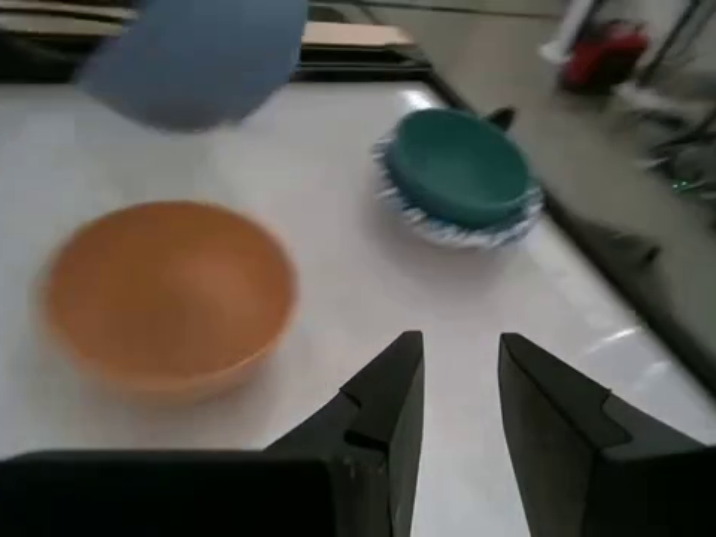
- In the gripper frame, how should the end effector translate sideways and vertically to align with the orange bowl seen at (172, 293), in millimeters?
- 198 mm to the left, 91 mm down
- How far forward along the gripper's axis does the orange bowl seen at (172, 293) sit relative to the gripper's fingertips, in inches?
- 9.6 in
